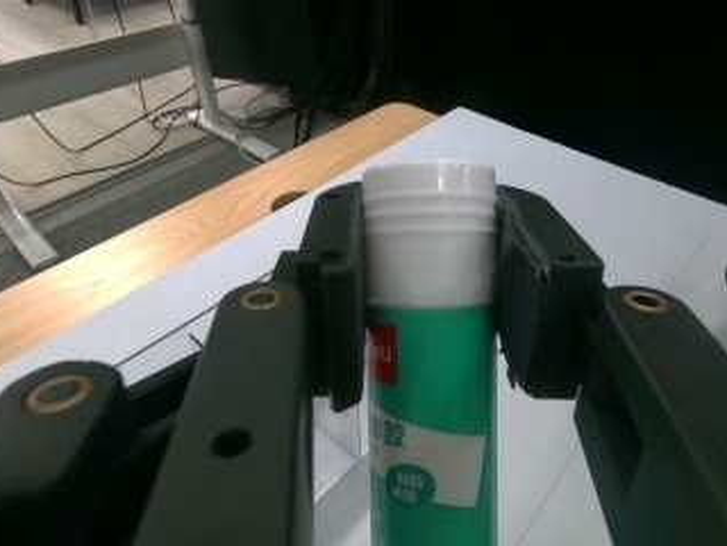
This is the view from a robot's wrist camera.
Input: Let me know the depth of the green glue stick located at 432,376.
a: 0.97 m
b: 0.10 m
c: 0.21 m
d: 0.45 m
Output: b
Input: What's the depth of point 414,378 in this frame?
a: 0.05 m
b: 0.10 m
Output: b
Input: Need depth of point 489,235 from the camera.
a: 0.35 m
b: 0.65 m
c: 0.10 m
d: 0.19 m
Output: c
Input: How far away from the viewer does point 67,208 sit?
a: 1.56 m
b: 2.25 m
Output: a
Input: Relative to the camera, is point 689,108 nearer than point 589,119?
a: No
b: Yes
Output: b
